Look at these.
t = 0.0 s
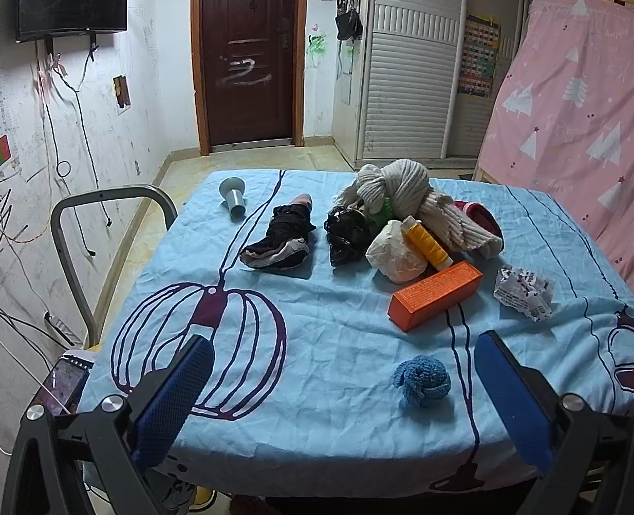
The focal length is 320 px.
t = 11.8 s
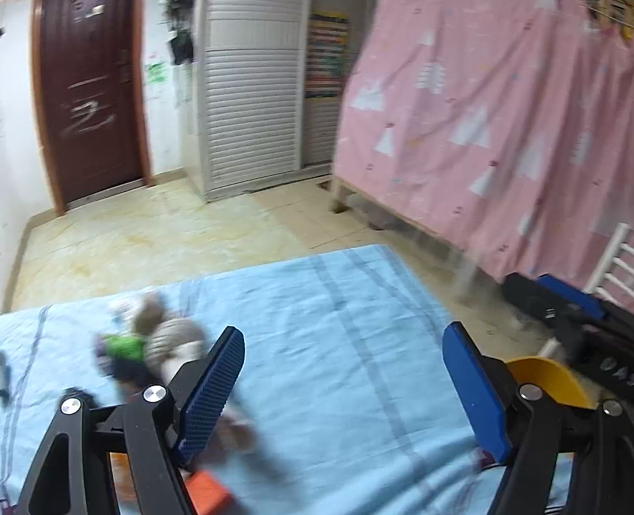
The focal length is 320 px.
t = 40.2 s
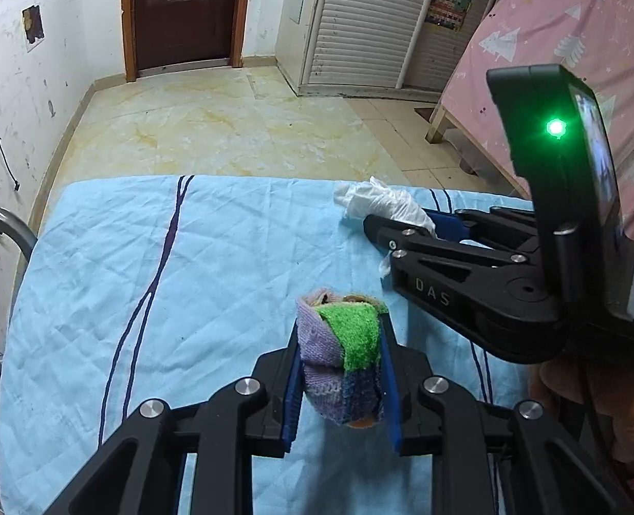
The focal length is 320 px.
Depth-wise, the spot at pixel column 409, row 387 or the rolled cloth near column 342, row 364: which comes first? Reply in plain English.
Closer: the spot at pixel column 409, row 387
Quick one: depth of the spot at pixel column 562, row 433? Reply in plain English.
Approximately 4.8 centimetres.
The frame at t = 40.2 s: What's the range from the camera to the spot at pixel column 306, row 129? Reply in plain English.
161.7 centimetres or so.
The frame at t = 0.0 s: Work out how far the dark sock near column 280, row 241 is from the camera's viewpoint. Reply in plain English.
That's 28.1 centimetres.
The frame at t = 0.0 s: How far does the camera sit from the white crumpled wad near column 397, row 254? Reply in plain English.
26.1 centimetres or so.
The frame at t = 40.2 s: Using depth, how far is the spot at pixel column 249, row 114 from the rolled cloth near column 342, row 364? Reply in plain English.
179.1 centimetres or so.
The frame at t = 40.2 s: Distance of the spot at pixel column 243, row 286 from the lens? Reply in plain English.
Roughly 17.8 centimetres.
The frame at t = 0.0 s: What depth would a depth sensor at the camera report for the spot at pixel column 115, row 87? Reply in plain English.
Estimated at 126.6 centimetres.
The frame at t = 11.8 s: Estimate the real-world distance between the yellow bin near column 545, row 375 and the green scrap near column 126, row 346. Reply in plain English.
Around 57.0 centimetres.
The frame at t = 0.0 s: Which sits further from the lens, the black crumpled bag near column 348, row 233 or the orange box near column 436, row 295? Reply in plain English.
The black crumpled bag, I'd say.
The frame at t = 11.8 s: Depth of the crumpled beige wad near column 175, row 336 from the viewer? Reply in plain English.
22.7 centimetres, roughly.
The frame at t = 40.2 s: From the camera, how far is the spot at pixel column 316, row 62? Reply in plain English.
Close to 167.4 centimetres.
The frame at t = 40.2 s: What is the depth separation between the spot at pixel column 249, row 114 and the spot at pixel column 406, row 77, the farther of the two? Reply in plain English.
Looks like 35.0 centimetres.
